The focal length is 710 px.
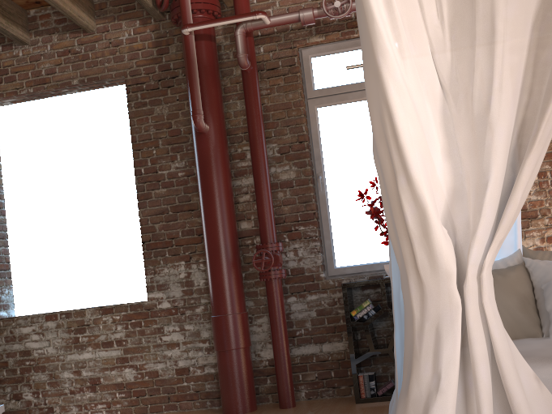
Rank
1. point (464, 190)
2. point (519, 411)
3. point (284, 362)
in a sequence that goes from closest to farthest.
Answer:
point (519, 411) < point (464, 190) < point (284, 362)

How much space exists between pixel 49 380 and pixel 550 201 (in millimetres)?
4099

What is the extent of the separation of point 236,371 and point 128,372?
1.01 metres

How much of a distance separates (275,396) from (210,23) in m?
2.77

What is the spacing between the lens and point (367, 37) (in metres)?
1.82

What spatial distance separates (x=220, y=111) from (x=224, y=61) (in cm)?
50

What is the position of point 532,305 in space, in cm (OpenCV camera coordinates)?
(129, 50, 354)

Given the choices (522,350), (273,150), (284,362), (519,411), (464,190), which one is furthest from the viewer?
(273,150)

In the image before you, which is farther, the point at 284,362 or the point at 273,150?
the point at 273,150

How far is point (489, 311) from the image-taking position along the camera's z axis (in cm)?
172

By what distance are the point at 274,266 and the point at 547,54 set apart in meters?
3.55

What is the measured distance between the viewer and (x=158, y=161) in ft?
18.7

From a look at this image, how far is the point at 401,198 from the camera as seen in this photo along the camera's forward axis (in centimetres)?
177

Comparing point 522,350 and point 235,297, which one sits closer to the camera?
point 522,350

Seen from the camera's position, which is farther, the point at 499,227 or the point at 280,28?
the point at 280,28

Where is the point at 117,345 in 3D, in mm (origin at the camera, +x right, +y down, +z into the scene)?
(-1246, 1095, 5668)

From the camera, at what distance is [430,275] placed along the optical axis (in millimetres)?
1750

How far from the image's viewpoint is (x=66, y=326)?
5.78 metres

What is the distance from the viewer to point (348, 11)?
4964mm

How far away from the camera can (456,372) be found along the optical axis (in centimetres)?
170

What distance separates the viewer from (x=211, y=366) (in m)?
5.49

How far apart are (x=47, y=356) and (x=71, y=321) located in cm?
36

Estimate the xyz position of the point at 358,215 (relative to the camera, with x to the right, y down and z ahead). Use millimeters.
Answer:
(630, 62, 5412)
